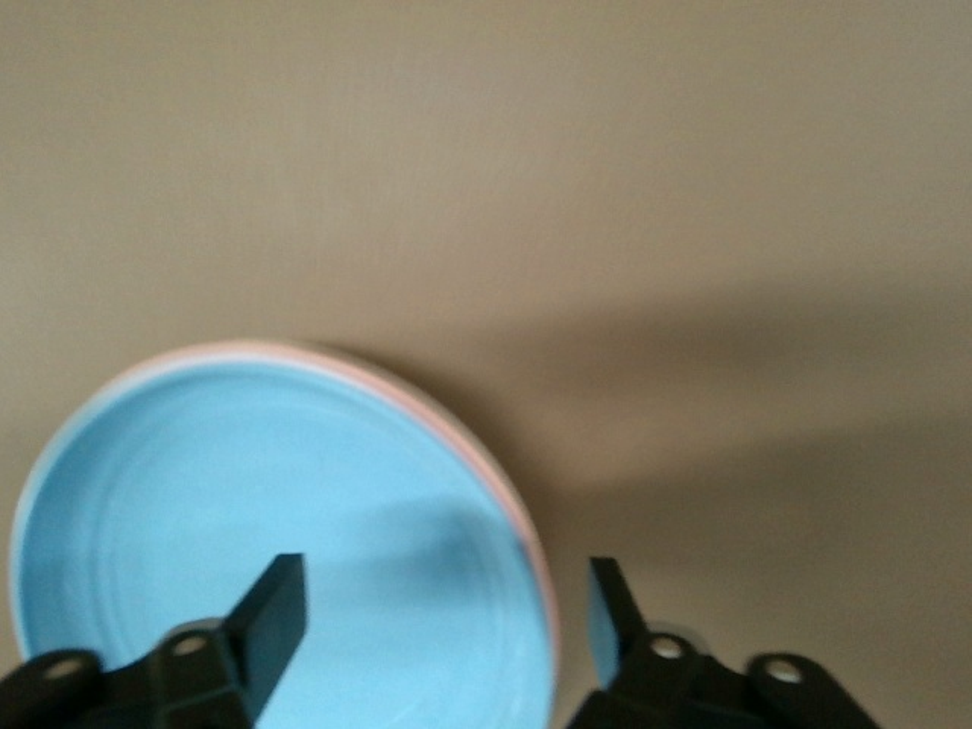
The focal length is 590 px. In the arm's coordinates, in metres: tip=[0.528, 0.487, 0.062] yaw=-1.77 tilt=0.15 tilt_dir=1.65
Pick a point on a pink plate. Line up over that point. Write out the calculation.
Pink plate: pixel (483, 457)
Going straight down, the gripper lands at: (474, 521)
Offset right in the picture: about 0.003 m
Offset up in the picture: about 0.022 m
Picture right, in the arm's axes = (cos(yaw), sin(yaw)) = (cos(-1.77), sin(-1.77)) = (-0.198, -0.980)
Picture up, in the arm's axes = (-sin(yaw), cos(yaw)) = (0.980, -0.198)
Move = offset right * picture right + offset up * picture up = 0.003 * (-0.198, -0.980) + 0.022 * (0.980, -0.198) = (0.021, -0.007) m
Goal = tip + move = (0.528, 0.487) + (0.021, -0.007) = (0.549, 0.480) m
Length of the move = sqrt(0.021^2 + (-0.007)^2) = 0.022 m
Lined up already (within 0.02 m)? 0.022 >= 0.02, so no
